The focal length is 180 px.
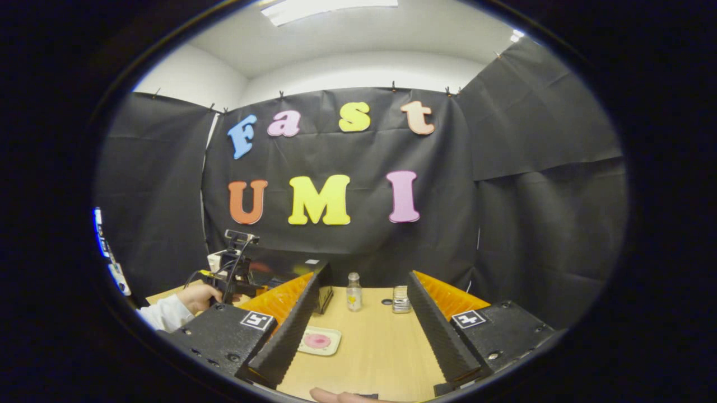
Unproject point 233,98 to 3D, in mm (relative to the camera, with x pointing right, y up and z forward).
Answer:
(-1369, 1321, 1208)

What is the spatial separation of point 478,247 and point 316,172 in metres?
1.02

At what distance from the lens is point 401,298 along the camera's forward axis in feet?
1.96

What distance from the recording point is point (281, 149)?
97.5cm

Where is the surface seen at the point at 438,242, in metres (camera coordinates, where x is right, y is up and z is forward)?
(0.426, -0.225, 0.886)

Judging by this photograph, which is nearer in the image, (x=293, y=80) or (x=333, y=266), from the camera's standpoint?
(x=333, y=266)

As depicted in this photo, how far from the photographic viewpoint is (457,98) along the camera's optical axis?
88.1 cm

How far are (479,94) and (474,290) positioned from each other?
128.1 cm

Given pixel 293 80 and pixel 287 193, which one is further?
pixel 293 80

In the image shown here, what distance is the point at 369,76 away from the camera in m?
1.00

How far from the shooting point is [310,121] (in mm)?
961

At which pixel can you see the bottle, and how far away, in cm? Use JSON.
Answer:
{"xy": [353, 292], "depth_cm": 60.5}

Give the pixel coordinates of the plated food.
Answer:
[318, 340]

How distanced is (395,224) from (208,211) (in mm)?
1235

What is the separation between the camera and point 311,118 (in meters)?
0.96

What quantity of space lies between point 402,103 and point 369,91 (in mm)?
238

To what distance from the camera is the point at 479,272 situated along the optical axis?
0.76 m

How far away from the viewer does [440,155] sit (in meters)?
0.89
